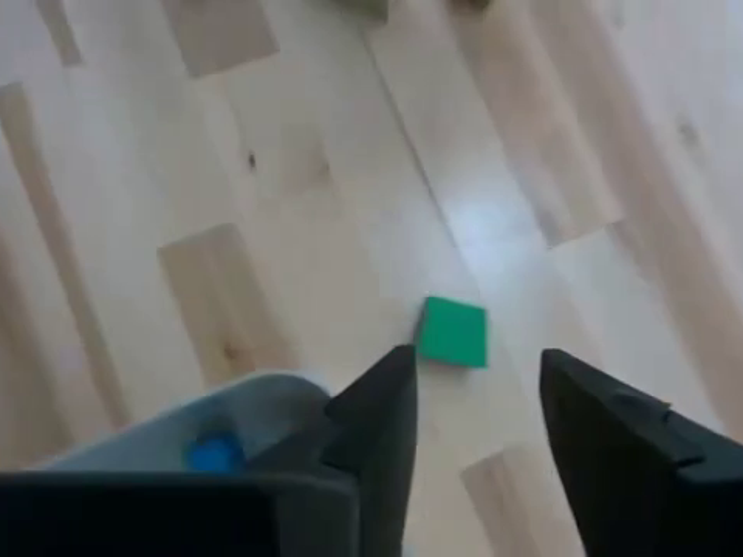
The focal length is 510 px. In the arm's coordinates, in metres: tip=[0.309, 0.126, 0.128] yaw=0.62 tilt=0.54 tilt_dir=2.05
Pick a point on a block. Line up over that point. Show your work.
Block: pixel (454, 334)
Going straight down, the gripper lands at: (438, 368)
Offset right in the image ~ 0.007 m
Offset up in the image ~ 0.015 m
Image right, in the arm's axes = (cos(yaw), sin(yaw)) = (cos(0.62), sin(0.62)) = (0.814, 0.581)
Image up, in the arm's axes = (-sin(yaw), cos(yaw)) = (-0.581, 0.814)
Move = offset right * image right + offset up * image up = 0.007 * (0.814, 0.581) + 0.015 * (-0.581, 0.814) = (-0.003, 0.016) m
Goal = tip + move = (0.309, 0.126) + (-0.003, 0.016) = (0.306, 0.142) m
Length of the move = sqrt((-0.003)**2 + 0.016**2) = 0.016 m
Lined up already (within 0.02 m)? 0.016 < 0.02, so yes
